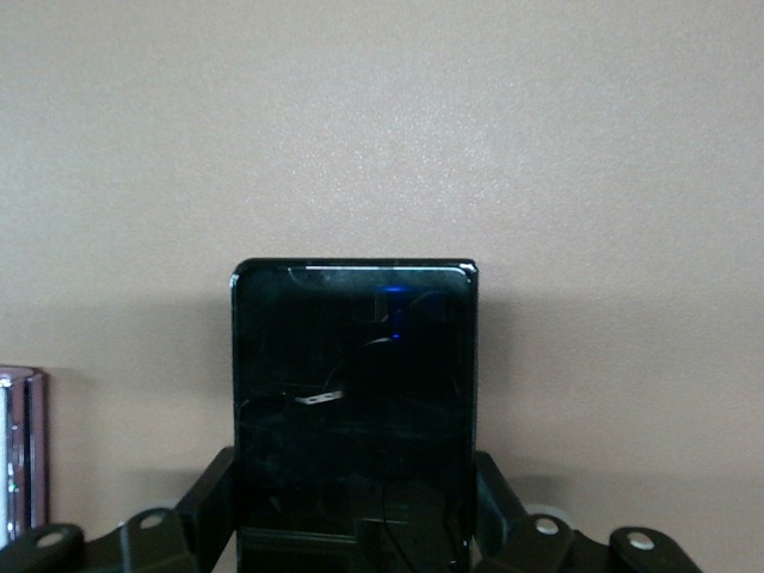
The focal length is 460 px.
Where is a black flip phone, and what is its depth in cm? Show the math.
Location: (353, 351)
Endpoints: (235, 416), (474, 416)
Apparent span = 474 - 235 = 239 px
True span: about 6.8 cm
Distance from the camera = focal length * true span / apparent span = 460 * 6.8 / 239 = 13.1 cm
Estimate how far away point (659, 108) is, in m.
0.132
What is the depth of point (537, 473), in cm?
14.3
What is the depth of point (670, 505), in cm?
14.2
